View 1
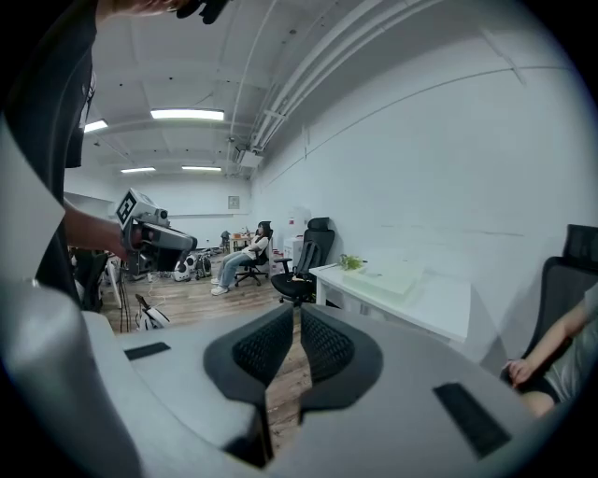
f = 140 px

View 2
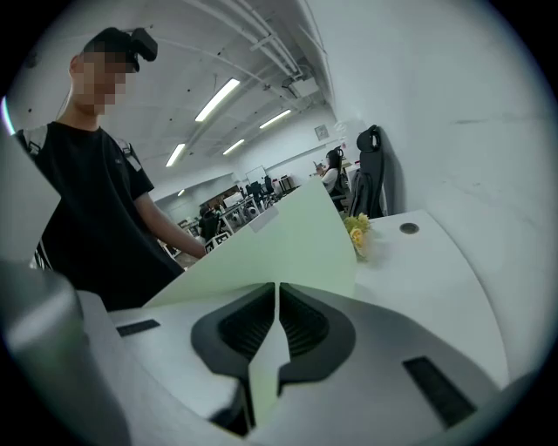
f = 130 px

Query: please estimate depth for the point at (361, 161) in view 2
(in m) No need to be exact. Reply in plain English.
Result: It's about 1.0 meters away.
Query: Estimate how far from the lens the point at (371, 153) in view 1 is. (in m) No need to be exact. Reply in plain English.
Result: The point at (371, 153) in view 1 sits about 1.1 meters away.
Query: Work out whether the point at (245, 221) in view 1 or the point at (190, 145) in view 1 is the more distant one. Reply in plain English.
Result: It would be the point at (245, 221) in view 1.
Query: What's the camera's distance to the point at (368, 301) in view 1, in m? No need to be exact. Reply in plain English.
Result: The depth is 0.6 meters.
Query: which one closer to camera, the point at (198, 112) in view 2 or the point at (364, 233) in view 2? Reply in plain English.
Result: The point at (364, 233) in view 2 is closer.
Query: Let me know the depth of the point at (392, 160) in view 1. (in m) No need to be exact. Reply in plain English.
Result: Depth: 0.9 meters.
